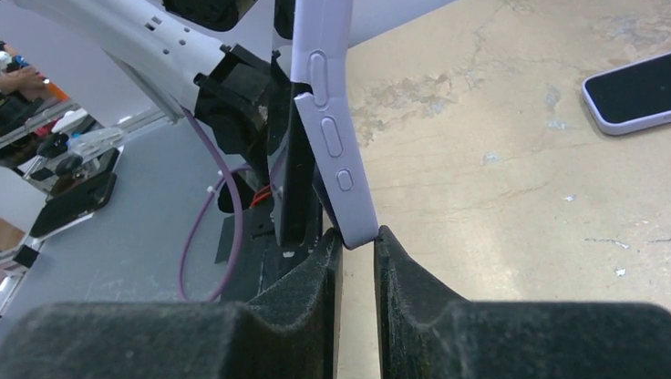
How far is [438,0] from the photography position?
613 millimetres

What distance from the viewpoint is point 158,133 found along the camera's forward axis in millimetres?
757

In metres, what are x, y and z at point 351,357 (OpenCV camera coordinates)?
(0.013, 0.132, 0.309)

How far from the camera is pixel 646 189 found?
0.916 ft

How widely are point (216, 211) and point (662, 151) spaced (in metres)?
0.464

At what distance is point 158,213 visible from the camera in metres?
0.574

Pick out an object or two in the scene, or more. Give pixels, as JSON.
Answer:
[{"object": "dark slab", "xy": [288, 168]}]

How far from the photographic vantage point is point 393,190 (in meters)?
0.401

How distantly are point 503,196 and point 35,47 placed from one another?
947 mm

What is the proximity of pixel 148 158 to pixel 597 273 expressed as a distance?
0.684 meters

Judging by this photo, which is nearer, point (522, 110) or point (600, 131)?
point (600, 131)

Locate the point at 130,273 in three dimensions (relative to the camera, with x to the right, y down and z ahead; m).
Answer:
(-0.256, 0.106, 0.512)

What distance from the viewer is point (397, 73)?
1.753 ft

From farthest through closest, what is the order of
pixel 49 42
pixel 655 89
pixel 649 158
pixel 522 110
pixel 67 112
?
1. pixel 67 112
2. pixel 49 42
3. pixel 522 110
4. pixel 655 89
5. pixel 649 158

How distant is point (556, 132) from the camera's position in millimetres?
351

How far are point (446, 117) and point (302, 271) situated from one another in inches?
14.73

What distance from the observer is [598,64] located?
14.90 inches

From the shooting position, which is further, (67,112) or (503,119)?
(67,112)
